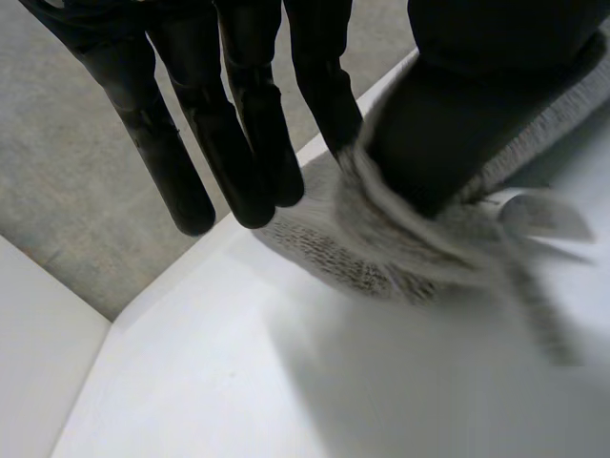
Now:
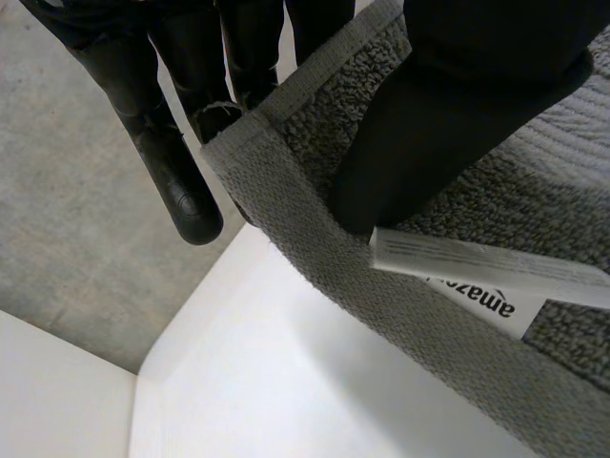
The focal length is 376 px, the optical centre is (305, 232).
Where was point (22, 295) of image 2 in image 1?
[27, 231]
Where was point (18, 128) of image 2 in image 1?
[51, 85]
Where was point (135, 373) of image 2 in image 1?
[111, 321]
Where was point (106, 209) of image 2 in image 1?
[113, 169]
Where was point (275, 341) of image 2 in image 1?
[218, 300]
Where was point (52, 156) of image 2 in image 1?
[76, 115]
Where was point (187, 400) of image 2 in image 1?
[141, 342]
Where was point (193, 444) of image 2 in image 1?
[134, 374]
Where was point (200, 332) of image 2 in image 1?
[170, 291]
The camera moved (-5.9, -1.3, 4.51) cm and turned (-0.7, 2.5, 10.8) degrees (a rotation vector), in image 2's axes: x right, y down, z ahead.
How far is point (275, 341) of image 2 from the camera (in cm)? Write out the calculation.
Match in image 1: (218, 300)
Lens distortion: small
Without the rotation = (218, 300) rotated by (0.7, -2.5, -10.8) degrees = (215, 313)
Disparity in x = 215 - 275 = -60 px
Pixels from centre = 215 - 305 = -90 px
Depth = (focal length * move right - pixels from centre * move ahead) / disparity = (376 * (-5.9) - (-90) * 4.51) / (-60) = (-2218.4 - (-405.9)) / (-60) = -1812.5 / (-60) = 30.2 cm
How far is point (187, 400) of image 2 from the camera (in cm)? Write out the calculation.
Match in image 1: (141, 342)
Lens distortion: small
Without the rotation = (141, 342) rotated by (0.7, -2.5, -10.8) degrees = (146, 370)
Disparity in x = 146 - 187 = -41 px
Pixels from centre = 146 - 305 = -159 px
Depth = (focal length * move right - pixels from centre * move ahead) / disparity = (376 * (-5.9) - (-159) * 4.51) / (-41) = (-2218.4 - (-717.09)) / (-41) = -1501.31 / (-41) = 36.6 cm
